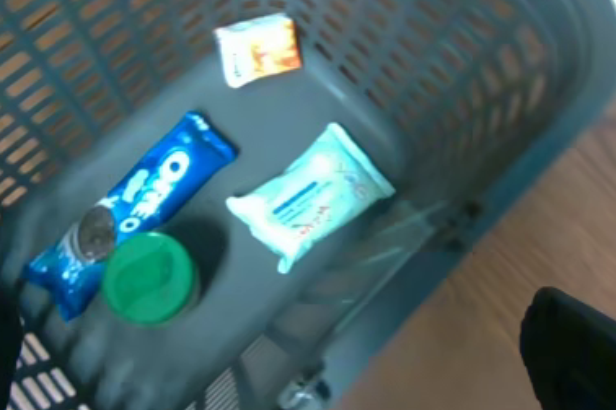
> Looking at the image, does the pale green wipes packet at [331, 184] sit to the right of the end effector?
Yes.
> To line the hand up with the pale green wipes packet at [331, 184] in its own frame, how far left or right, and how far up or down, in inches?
Go 2.3 inches right and 7.2 inches down.
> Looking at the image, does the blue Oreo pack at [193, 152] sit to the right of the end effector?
No.
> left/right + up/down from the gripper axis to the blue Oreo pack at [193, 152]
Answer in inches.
The gripper should go 2.7 inches left and 6.2 inches down.
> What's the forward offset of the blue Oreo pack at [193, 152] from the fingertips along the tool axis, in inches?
Looks like 13.8 inches.
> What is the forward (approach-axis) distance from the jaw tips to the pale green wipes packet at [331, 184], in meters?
Approximately 0.335 meters.
